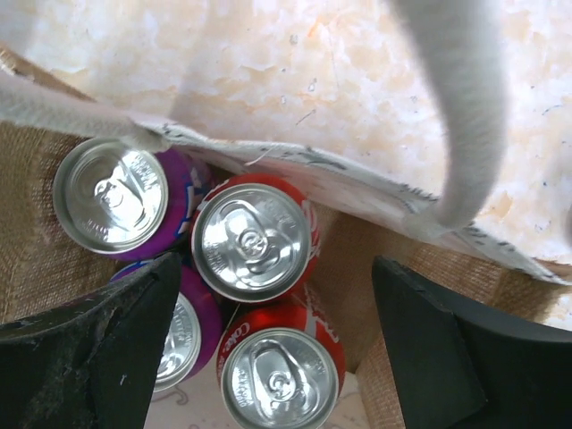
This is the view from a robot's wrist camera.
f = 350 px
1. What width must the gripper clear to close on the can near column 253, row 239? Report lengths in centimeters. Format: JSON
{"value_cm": 5}
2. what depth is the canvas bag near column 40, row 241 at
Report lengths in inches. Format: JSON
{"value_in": 6}
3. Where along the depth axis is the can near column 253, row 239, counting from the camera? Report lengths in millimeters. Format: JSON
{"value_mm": 158}
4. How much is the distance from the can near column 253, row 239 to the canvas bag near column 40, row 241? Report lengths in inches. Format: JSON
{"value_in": 4}
